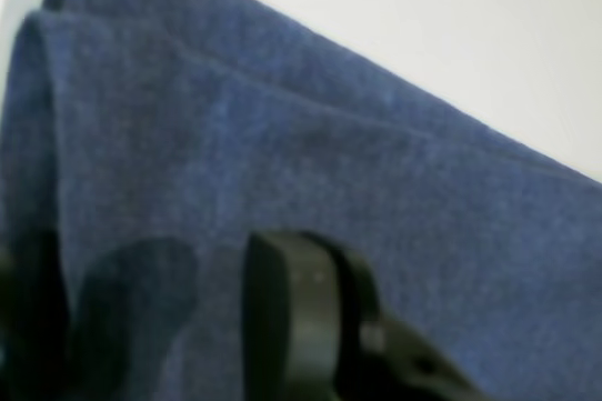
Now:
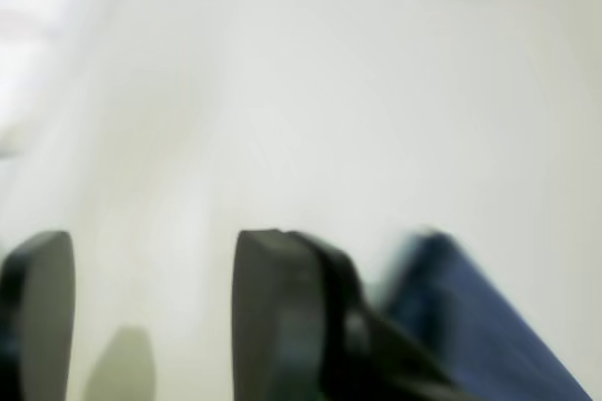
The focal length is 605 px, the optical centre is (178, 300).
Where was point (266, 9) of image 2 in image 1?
out of view
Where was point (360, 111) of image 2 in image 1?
out of view
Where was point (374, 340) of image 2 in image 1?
on the gripper
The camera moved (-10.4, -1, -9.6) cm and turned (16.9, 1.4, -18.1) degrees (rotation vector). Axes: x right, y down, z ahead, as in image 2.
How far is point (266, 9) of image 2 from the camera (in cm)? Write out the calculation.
Match in image 1: out of view, so can't triangulate
Estimated depth ≈ 20.0 cm
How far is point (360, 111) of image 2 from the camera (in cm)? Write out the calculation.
Match in image 1: out of view, so can't triangulate
Estimated depth ≈ 21.8 cm
